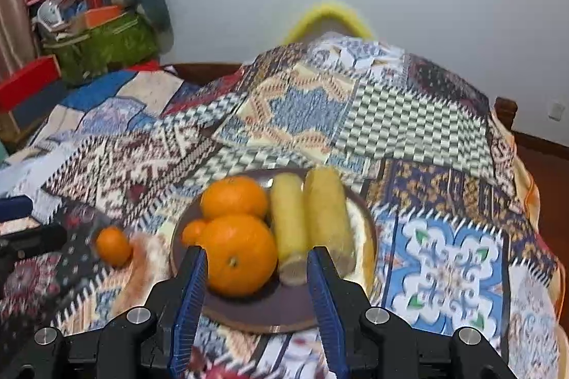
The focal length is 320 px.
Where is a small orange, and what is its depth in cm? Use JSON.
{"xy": [236, 194], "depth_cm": 28.9}
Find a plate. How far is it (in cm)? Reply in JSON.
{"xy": [279, 308], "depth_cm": 24.5}
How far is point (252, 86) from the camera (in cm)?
61.5
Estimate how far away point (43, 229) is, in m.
0.166
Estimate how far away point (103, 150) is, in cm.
44.0
